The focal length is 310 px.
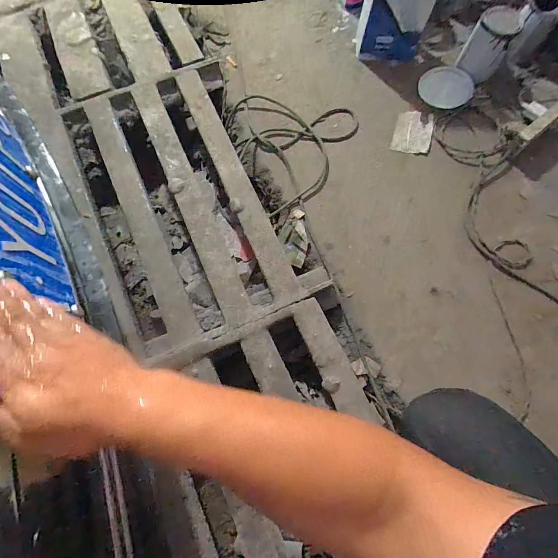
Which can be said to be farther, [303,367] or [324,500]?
[303,367]

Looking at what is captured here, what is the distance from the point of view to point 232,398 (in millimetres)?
240

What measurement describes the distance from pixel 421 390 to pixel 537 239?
514 millimetres

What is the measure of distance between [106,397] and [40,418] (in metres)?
0.038

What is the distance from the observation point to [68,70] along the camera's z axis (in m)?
0.903

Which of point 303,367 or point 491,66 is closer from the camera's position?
point 303,367

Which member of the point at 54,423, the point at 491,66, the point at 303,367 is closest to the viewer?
the point at 54,423

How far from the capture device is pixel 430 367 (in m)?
0.673

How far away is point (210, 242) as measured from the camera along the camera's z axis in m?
0.748

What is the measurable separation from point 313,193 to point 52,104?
0.778 meters

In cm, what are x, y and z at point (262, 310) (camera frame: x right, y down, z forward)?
(-3.5, 6.9, 68.8)

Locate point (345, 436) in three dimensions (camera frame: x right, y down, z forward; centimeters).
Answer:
(4.7, 11.2, 22.2)

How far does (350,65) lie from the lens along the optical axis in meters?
0.956

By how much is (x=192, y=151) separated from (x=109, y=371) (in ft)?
3.014

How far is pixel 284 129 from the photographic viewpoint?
87.7 centimetres

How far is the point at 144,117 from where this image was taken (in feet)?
2.794

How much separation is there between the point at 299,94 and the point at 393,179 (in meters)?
0.401

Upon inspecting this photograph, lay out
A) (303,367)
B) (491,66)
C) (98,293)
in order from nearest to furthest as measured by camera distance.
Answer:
(98,293), (303,367), (491,66)

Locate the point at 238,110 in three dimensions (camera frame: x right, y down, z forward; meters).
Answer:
(-0.118, -0.489, 0.916)

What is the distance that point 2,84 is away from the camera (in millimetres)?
629

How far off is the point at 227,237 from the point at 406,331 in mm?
535

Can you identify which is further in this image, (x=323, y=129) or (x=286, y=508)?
(x=323, y=129)

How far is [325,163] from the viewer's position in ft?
2.761
